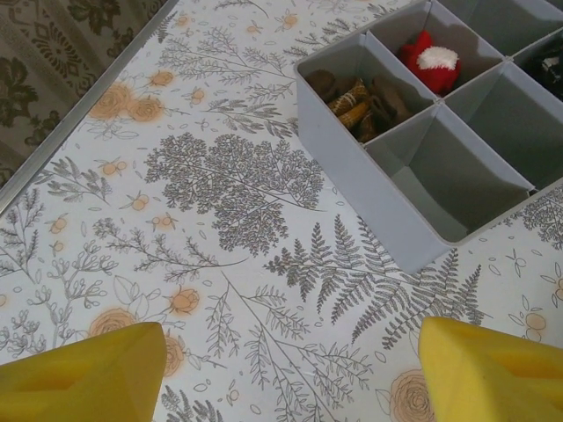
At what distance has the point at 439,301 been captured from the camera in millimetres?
243

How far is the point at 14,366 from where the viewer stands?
0.07 m

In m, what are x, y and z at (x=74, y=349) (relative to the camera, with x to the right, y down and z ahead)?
(-0.047, 0.031, 0.076)

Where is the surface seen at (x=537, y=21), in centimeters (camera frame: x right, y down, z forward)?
(18.4, -13.8, 24.7)

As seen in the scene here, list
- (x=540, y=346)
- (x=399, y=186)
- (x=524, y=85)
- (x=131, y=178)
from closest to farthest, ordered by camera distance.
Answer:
(x=540, y=346) < (x=524, y=85) < (x=399, y=186) < (x=131, y=178)

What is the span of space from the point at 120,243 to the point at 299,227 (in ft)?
0.47

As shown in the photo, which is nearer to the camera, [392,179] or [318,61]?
[318,61]

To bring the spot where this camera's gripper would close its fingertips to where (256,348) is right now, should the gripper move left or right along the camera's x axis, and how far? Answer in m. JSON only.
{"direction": "left", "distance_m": 0.021}

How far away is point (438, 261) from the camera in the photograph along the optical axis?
254 mm

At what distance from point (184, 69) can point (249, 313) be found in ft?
0.81

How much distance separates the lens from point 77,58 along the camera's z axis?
1.235 ft

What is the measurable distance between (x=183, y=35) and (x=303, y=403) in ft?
1.19

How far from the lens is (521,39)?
0.844 feet

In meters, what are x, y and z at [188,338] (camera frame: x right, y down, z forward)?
(-0.068, 0.090, 0.242)

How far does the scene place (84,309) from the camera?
9.98 inches

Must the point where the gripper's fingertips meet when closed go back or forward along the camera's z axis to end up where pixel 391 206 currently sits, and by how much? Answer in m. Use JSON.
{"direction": "forward", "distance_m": 0.111}

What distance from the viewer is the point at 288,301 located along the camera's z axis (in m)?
0.25

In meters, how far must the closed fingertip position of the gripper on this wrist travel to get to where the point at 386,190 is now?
0.13

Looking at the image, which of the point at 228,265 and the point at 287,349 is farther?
the point at 228,265

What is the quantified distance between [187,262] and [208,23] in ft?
0.86

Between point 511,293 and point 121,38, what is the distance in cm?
48.4

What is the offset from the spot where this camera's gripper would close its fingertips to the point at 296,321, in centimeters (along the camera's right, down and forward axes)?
(0.7, 4.4, 14.9)

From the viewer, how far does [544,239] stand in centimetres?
25.7

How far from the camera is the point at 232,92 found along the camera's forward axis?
32.6 cm

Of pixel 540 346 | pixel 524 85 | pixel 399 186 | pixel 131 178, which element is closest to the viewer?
pixel 540 346

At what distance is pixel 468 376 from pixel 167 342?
21.9 centimetres
